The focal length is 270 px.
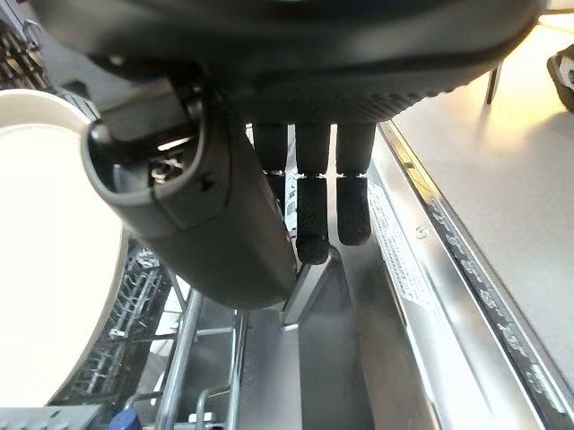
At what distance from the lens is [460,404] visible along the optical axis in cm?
11.6

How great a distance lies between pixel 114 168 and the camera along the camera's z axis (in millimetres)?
57

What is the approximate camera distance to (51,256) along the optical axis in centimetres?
17.2

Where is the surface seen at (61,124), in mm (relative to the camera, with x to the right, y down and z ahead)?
(-146, -64, 176)

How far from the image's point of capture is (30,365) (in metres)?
0.156

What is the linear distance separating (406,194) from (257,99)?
7.14 inches

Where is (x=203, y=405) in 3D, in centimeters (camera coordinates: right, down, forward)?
(-4.6, 10.2, 15.2)

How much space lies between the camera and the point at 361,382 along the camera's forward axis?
142 millimetres

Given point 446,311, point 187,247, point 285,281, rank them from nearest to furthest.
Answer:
point 187,247 < point 285,281 < point 446,311

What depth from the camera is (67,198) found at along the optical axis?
175 millimetres

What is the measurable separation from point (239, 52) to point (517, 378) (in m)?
0.163

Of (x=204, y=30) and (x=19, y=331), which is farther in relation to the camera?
(x=19, y=331)

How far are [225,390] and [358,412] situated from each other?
74 millimetres

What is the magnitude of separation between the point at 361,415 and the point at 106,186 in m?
0.149

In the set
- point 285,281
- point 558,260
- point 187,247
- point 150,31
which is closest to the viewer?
point 150,31

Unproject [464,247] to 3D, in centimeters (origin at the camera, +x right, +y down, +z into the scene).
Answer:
(11.6, 1.6, 17.5)

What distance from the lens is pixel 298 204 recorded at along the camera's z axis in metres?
0.133

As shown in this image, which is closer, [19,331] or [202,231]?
[202,231]

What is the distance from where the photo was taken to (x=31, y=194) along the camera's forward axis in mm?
179

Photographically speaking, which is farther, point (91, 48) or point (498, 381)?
point (498, 381)

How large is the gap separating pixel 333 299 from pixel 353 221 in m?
0.072

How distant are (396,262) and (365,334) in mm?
50

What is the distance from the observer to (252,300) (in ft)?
0.306
